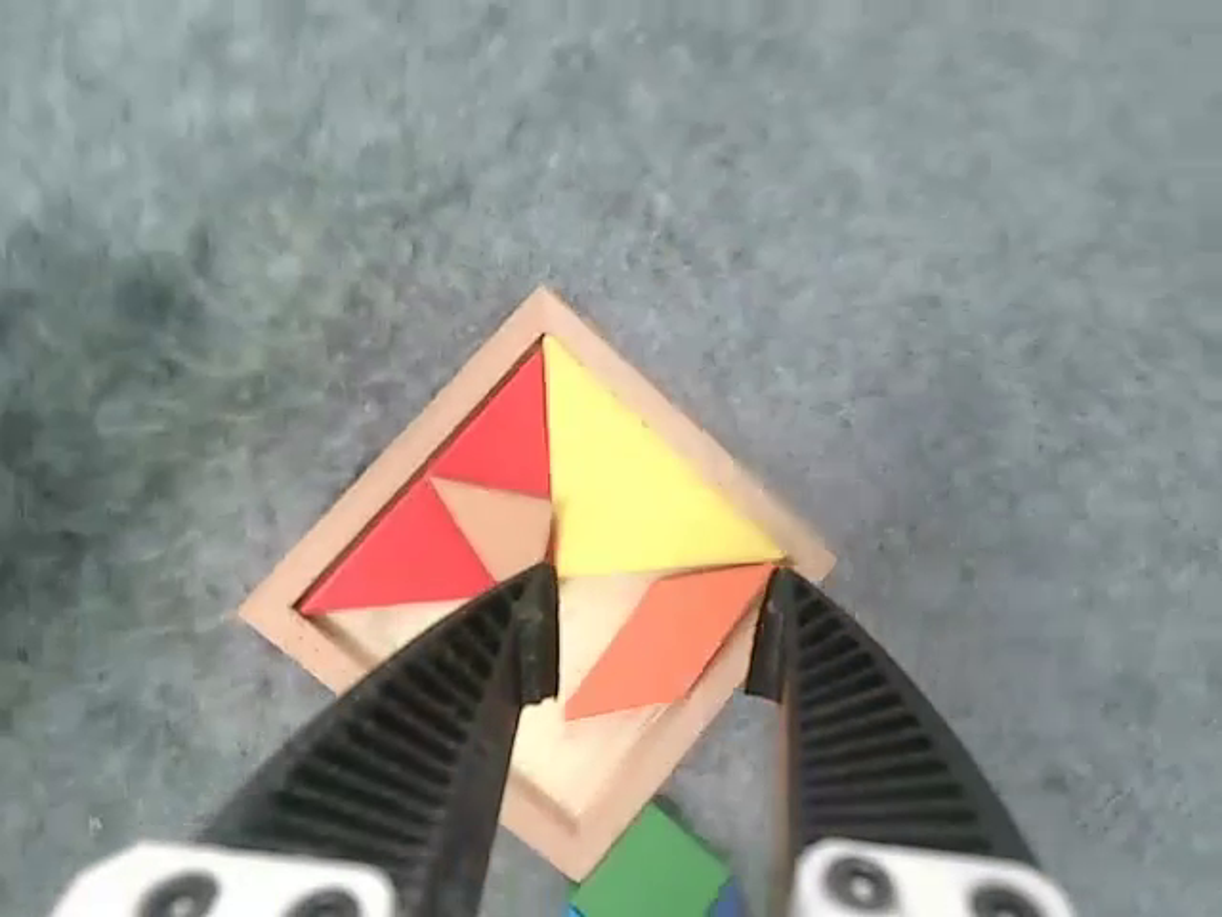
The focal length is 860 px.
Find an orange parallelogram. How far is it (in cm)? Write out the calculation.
Location: (667, 639)
Opposite edges: (632, 614), (704, 667)
Apparent size = √((704 − 632)² + (667 − 614)²) = 89 px
Real size ≈ 2.7 cm
Depth = focal length × real size ÷ apparent size = 860 × 2.7 ÷ 89 = 26.1 cm
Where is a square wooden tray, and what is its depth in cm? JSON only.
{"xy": [306, 614], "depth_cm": 24.3}
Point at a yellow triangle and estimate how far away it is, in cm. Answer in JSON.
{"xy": [623, 488], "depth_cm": 26.1}
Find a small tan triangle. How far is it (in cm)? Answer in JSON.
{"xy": [501, 520], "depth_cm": 25.2}
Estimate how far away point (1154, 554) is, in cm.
29.8
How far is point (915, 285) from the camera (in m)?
0.28
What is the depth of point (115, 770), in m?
0.24
